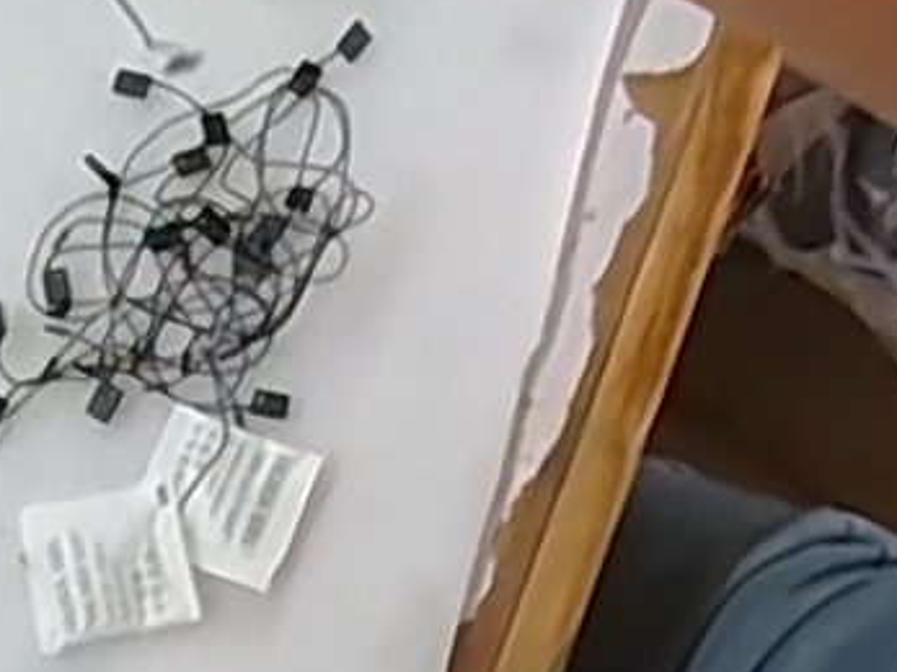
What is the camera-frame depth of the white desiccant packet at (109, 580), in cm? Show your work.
Edges: (26, 583), (186, 548)
True size across the line of sight ≈ 4.2 cm
Size in the image = sqrt((186 - 26)^2 + (583 - 548)^2) = 164 px
Focal length ≈ 1600 px
Distance from the camera = focal length * true size / size in the image = 1600 * 4.2 / 164 = 41.0 cm
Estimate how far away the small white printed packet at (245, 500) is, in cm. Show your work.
Edges: (146, 474), (299, 527)
True size across the line of sight ≈ 4.3 cm
Size in the image = sqrt((299 - 146)^2 + (527 - 474)^2) = 162 px
Distance from the camera = focal length * true size / size in the image = 1600 * 4.3 / 162 = 42.5 cm
